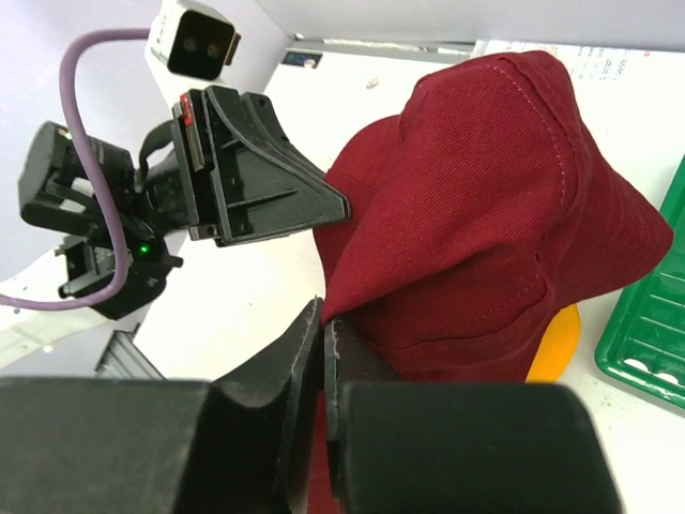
Operator: Tell me whether point (298, 208) is closer to the camera than point (295, 102).
Robot: yes
Operator: Which of these is closer to the viewer: point (506, 149) or point (594, 314)?
Robot: point (506, 149)
Operator: At what distance from the camera does point (421, 201) appear?
Robot: 4.8 inches
Operator: Report the depth value at point (241, 187).
Robot: 10.7 inches
Operator: Estimate the real-world distance between point (594, 314) and point (298, 208).
Robot: 15.0 inches
